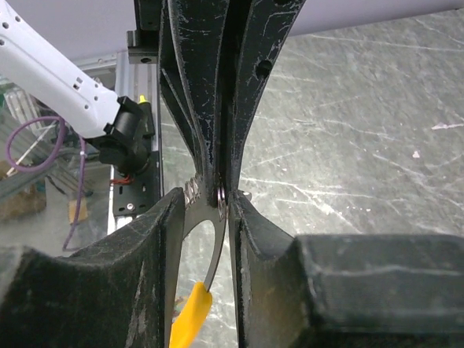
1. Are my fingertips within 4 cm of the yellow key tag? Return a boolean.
false
